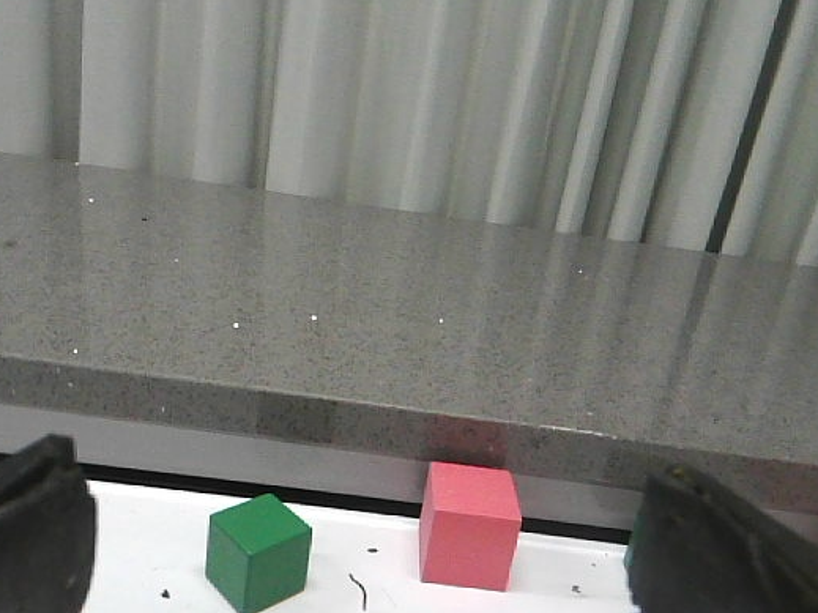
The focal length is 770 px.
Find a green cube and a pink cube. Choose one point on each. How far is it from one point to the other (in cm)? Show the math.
Green cube: at (260, 541), depth ≈ 47.4 cm
Pink cube: at (470, 517), depth ≈ 51.0 cm
Offset across the image ≈ 13.2 cm
Depth offset = 51.0 - 47.4 = 3.6 cm
Distance = √(offset across the image² + depth offset²) = √(13.2² + 3.6²) = 13.7 cm
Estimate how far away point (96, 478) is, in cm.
59.5
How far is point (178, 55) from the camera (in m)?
1.093
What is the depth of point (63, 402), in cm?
57.0
